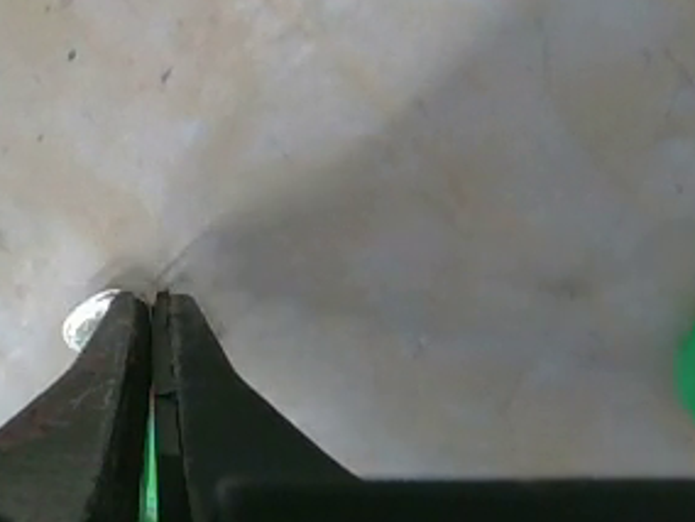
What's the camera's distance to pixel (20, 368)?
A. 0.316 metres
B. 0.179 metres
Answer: B. 0.179 metres
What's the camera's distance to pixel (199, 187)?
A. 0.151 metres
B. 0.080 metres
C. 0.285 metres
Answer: A. 0.151 metres
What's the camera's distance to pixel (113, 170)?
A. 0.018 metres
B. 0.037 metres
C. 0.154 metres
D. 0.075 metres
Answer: C. 0.154 metres
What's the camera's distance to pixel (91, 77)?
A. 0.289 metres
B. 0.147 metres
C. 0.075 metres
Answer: B. 0.147 metres
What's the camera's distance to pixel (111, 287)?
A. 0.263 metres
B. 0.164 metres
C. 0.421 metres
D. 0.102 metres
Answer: B. 0.164 metres
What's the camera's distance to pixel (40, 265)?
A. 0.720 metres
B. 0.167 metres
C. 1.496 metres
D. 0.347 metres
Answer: B. 0.167 metres
